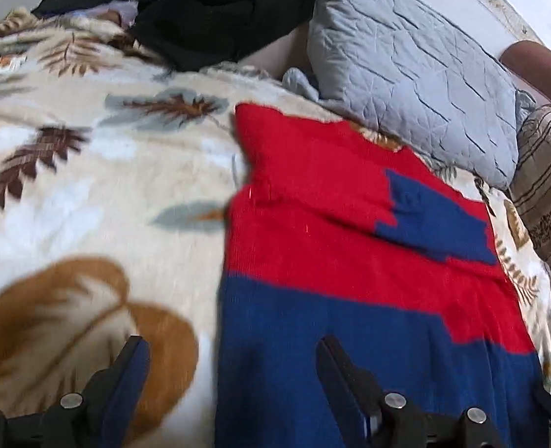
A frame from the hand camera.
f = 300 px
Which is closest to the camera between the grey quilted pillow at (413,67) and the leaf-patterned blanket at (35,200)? the leaf-patterned blanket
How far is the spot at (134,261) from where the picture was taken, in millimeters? ~164 mm
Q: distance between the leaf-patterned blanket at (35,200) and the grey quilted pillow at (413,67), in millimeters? ~560 mm
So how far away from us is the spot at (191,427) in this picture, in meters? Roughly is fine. ~0.12 m
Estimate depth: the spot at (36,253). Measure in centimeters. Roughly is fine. ~14 cm
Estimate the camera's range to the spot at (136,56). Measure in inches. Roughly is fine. ~16 in
